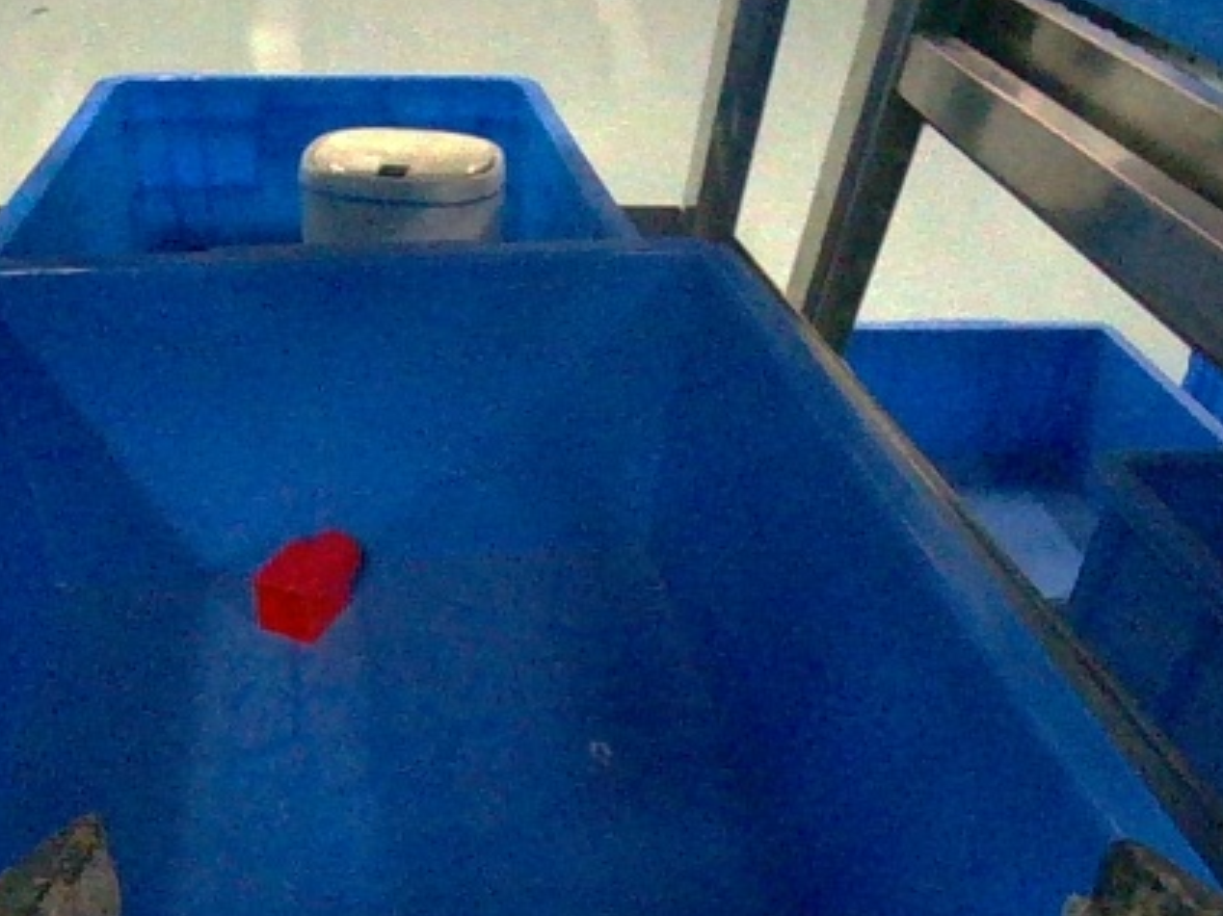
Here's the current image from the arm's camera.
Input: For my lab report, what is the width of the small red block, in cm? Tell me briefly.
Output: Maybe 4.5 centimetres.
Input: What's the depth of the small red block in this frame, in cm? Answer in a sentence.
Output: The small red block sits about 55.8 centimetres away.
